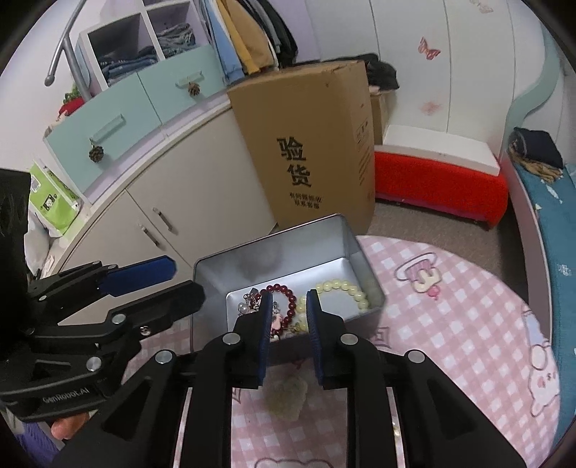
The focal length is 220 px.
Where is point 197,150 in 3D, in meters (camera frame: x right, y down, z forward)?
(-0.325, -0.322, 0.693)

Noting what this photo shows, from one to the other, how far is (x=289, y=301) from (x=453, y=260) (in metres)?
0.188

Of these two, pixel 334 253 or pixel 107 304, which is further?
pixel 107 304

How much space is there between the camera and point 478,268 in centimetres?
17.9

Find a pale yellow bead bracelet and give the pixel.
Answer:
[346, 288]

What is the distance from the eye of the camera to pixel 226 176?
0.850 metres

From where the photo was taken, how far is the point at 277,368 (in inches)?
7.15

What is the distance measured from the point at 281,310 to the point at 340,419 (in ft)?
0.401

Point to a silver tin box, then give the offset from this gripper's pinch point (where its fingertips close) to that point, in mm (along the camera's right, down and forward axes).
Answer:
[274, 252], offset (-15, -26, 82)

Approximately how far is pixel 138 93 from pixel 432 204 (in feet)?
4.643

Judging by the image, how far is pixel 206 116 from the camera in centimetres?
69.7

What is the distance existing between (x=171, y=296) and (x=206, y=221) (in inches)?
30.66

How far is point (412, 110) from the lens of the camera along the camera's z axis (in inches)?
38.47

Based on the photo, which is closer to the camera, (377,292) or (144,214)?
(377,292)

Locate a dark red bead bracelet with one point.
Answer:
(288, 291)

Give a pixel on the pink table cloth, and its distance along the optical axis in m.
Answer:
[450, 324], 0.159 m

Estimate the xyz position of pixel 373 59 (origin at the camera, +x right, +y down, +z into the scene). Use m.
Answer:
(0.376, -0.804, 0.688)

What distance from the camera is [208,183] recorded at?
2.572 feet

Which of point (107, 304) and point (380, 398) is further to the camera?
point (107, 304)

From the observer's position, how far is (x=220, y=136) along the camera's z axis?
2.502 ft

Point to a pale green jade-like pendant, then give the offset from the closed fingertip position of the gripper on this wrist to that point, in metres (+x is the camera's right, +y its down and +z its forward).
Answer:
[286, 396], offset (-0.003, 0.096, 0.028)

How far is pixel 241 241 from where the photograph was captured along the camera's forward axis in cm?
102.9
